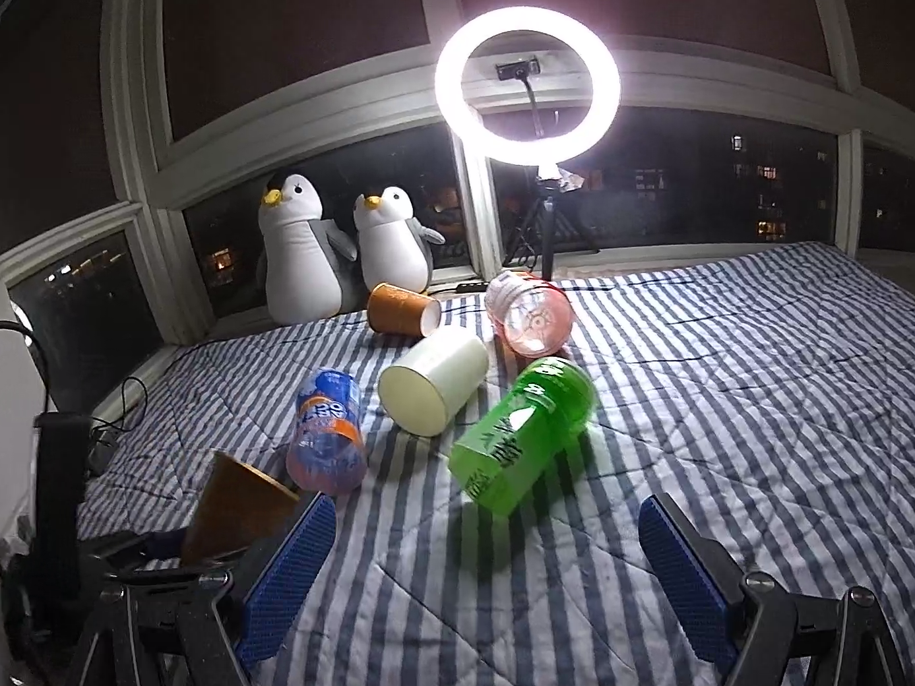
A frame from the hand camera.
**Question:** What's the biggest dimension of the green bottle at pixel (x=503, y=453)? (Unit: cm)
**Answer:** From one end to the other, the green bottle at pixel (x=503, y=453) is roughly 12.9 cm.

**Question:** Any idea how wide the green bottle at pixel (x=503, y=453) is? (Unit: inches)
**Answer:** The green bottle at pixel (x=503, y=453) has a width of 2.1 in.

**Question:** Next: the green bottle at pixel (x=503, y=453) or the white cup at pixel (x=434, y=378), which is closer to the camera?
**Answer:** For the green bottle at pixel (x=503, y=453) versus the white cup at pixel (x=434, y=378), closer to the camera is the green bottle.

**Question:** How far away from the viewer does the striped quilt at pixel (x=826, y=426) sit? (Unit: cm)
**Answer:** In this image, the depth of the striped quilt at pixel (x=826, y=426) is roughly 27.7 cm.

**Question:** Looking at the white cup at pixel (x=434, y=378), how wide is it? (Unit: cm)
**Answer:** The estimated width of the white cup at pixel (x=434, y=378) is 7.0 cm.

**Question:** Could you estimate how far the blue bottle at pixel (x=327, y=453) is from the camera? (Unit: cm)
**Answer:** In this image, the depth of the blue bottle at pixel (x=327, y=453) is roughly 30.1 cm.

